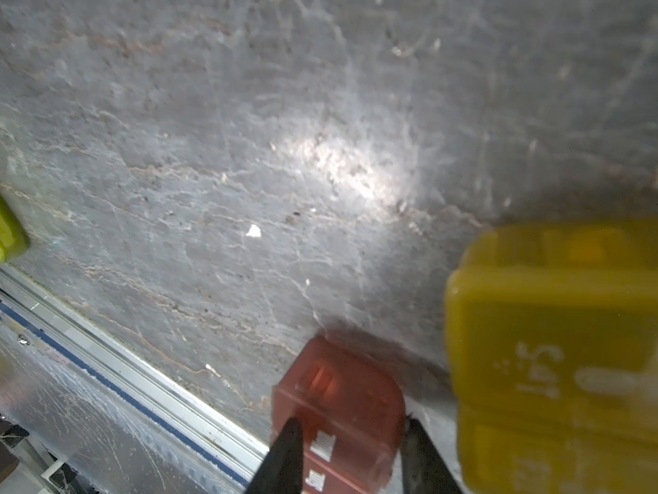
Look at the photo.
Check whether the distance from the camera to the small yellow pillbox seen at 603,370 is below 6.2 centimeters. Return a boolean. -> true
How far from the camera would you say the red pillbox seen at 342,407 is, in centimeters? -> That's 9.4 centimeters.
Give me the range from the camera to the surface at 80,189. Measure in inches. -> Depth: 5.2 inches.
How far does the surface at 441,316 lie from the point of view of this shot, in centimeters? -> Roughly 8.0 centimeters from the viewpoint.
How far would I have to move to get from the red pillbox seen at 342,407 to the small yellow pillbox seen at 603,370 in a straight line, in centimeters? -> I'd say 6.9 centimeters.
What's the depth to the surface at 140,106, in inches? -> 3.8 inches, roughly.
